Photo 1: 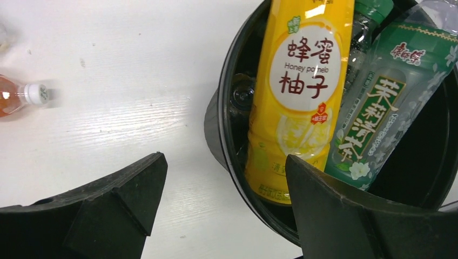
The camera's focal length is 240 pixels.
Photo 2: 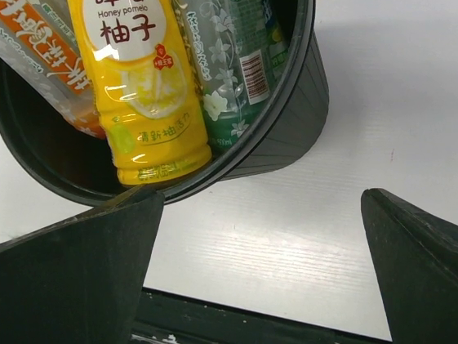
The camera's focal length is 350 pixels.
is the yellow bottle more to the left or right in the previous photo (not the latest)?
right
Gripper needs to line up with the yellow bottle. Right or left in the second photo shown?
left
